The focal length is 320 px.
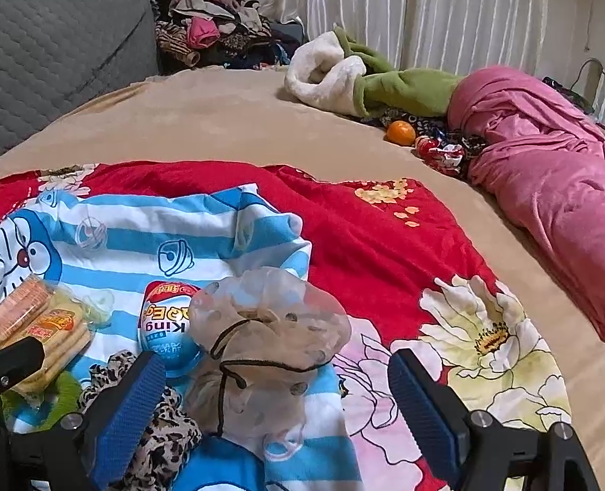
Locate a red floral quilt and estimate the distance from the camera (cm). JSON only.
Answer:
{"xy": [386, 236], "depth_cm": 30.6}

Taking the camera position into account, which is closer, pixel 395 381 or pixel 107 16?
pixel 395 381

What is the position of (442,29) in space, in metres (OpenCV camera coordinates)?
(1.091, -1.651, 1.862)

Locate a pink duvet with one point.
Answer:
(585, 194)

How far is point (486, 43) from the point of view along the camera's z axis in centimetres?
187.9

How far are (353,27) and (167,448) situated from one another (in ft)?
8.13

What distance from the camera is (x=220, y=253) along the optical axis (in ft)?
0.89

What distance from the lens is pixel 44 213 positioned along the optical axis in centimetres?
24.6

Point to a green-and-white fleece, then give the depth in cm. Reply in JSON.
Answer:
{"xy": [355, 74], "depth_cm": 74.5}

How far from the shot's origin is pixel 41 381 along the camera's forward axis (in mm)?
136

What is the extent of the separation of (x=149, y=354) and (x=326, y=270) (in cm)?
20.0

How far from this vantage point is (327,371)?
6.24 inches

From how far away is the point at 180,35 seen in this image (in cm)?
127.0

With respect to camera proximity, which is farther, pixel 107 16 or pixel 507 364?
pixel 107 16

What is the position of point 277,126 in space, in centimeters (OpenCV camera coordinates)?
(-5.0, -25.1, 63.9)

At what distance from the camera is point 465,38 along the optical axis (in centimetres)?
188.5

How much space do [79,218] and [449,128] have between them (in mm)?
691

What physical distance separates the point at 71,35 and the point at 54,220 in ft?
3.22

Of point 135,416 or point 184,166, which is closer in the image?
point 135,416

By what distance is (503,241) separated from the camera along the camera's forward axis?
39.8cm

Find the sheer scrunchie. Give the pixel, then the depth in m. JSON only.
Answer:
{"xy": [266, 335], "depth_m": 0.137}

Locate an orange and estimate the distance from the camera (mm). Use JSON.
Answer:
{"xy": [400, 132], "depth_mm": 663}
